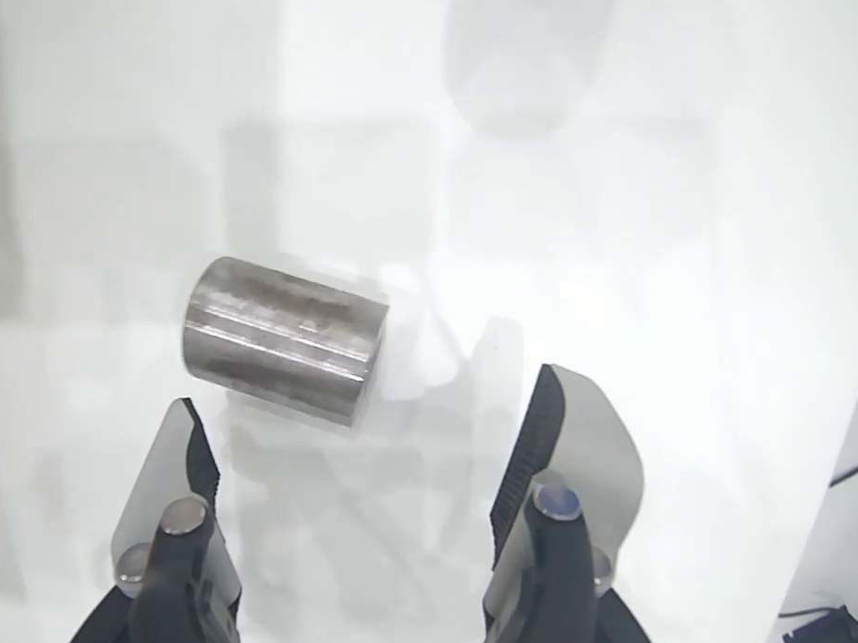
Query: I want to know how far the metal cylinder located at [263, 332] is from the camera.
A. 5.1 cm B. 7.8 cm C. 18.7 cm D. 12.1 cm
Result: D
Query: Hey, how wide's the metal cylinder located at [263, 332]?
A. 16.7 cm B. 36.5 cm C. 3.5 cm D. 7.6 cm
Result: C
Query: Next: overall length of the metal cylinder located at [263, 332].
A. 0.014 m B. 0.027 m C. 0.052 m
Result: C
